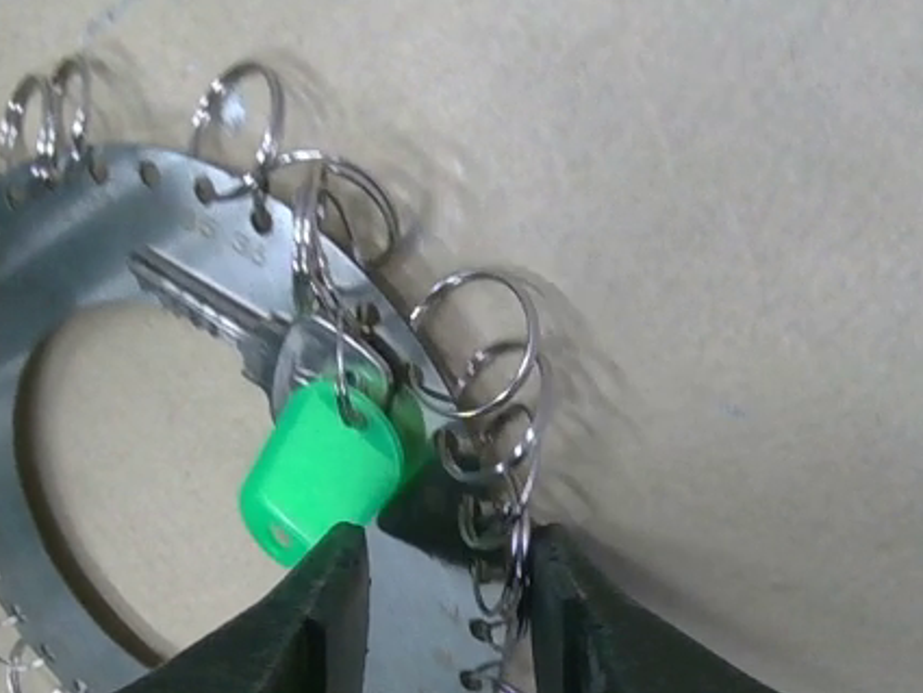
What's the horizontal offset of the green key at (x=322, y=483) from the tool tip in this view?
0.8 inches to the left
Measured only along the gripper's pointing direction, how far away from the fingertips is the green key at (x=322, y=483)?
around 0.4 inches
